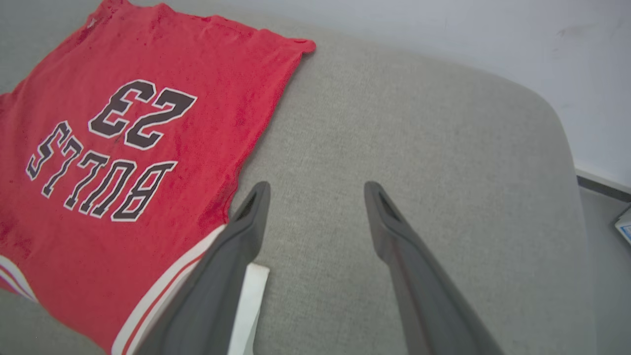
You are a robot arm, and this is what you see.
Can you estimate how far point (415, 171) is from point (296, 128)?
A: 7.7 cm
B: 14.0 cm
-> B: 14.0 cm
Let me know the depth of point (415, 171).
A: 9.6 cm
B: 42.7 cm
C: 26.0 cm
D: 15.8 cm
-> C: 26.0 cm
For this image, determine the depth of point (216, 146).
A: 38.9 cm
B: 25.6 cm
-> B: 25.6 cm
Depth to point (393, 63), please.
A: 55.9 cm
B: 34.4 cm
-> B: 34.4 cm
